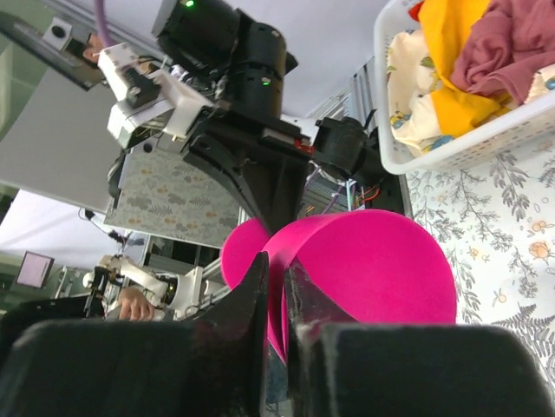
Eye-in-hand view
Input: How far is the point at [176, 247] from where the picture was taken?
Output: Around 260.9 centimeters
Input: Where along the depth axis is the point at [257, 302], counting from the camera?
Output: Around 8.8 centimeters
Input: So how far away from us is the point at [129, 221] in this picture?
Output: Around 211.5 centimeters
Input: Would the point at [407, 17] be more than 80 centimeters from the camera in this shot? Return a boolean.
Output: False
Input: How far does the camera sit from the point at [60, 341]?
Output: Around 3.2 centimeters
